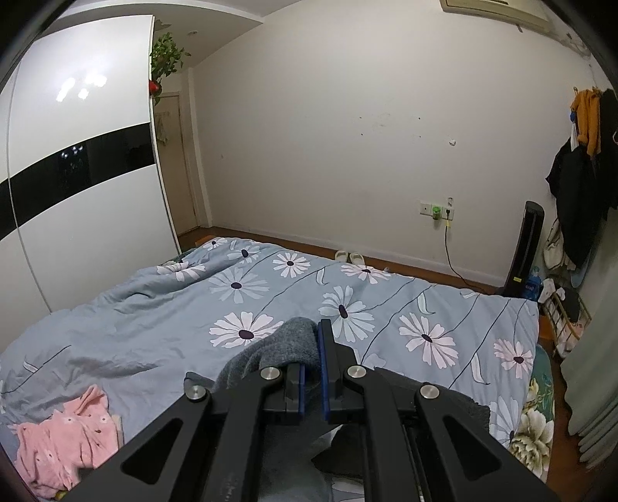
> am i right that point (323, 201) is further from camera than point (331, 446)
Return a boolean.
True
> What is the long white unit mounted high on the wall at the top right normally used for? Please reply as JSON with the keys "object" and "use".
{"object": "air conditioner", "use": "cooling or heating the air in a room"}
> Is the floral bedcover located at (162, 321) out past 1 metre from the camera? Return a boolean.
False
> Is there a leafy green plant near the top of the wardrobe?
Yes, there is a leafy green plant up by the wardrobe's edge.
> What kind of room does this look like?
A bedroom
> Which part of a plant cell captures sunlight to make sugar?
The chloroplast
